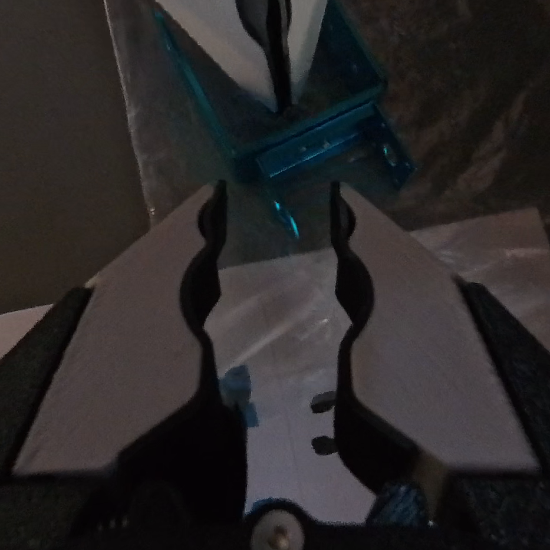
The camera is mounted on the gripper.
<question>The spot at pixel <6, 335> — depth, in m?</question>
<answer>0.157 m</answer>
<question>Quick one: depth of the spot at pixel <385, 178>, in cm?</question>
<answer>16.6 cm</answer>
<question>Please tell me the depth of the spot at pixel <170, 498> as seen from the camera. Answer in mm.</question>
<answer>61 mm</answer>
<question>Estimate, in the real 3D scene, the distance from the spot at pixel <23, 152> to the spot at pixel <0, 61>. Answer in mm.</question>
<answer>38 mm</answer>
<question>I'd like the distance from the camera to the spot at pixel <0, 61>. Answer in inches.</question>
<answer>6.7 in</answer>
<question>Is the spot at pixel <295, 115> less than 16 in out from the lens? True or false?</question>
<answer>True</answer>
